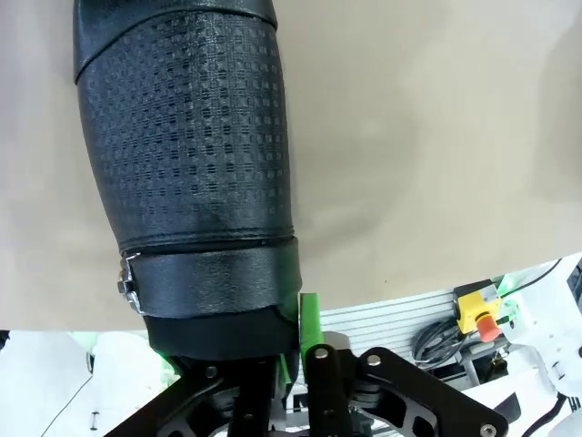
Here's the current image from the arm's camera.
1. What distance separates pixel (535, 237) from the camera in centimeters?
24.8
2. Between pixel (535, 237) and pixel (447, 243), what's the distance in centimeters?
10.4
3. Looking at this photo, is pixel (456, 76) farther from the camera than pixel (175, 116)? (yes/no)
Yes
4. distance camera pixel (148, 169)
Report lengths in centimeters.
10.1
